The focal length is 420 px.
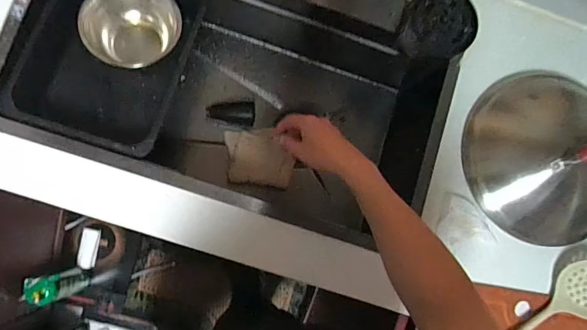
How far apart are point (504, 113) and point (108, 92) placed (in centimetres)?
72.6

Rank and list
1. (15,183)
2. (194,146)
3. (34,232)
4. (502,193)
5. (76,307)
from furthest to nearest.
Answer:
(76,307), (34,232), (194,146), (502,193), (15,183)

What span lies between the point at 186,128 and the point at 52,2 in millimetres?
327

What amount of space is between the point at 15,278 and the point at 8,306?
74 millimetres

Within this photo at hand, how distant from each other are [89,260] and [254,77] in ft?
2.795

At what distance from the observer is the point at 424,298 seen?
476mm

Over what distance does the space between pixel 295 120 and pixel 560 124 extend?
0.439 meters

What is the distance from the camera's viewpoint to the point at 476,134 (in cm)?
73.8

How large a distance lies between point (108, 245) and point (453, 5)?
1198mm

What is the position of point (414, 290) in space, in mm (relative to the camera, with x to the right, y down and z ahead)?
(138, 145, 490)

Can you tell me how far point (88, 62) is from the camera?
30.30 inches

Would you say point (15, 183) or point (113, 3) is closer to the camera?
point (15, 183)

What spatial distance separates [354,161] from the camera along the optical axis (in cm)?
57.0

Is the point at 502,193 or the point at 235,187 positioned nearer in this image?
the point at 502,193

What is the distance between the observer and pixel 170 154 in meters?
0.885

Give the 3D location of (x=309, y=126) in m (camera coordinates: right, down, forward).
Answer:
(0.022, -0.056, 0.627)

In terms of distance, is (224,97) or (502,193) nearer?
(502,193)

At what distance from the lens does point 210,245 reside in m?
0.683

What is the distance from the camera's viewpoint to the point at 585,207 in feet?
2.500

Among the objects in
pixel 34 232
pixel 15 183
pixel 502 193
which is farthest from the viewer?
pixel 34 232

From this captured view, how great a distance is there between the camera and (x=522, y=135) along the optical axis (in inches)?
28.87

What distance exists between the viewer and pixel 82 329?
1.338m

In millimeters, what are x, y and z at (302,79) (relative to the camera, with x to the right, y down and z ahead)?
(16, -189, 950)
